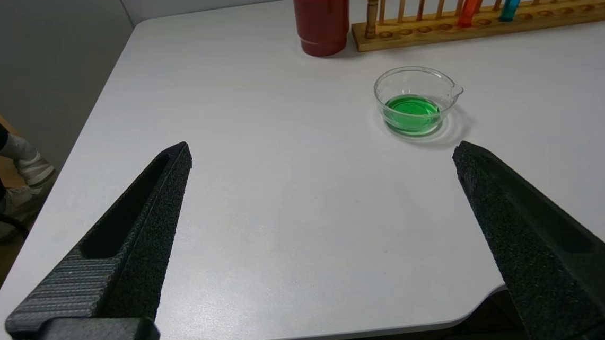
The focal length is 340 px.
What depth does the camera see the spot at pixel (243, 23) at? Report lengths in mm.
576 mm from the camera.
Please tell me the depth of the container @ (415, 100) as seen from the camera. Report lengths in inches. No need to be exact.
It's roughly 16 in from the lens.
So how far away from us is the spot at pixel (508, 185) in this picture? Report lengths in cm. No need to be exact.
Roughly 10 cm from the viewpoint.
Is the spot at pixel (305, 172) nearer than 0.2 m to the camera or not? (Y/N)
N.
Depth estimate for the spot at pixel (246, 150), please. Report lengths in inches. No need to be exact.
Somewhere near 15 in.
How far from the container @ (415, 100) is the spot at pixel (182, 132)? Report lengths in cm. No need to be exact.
Roughly 29 cm in a straight line.
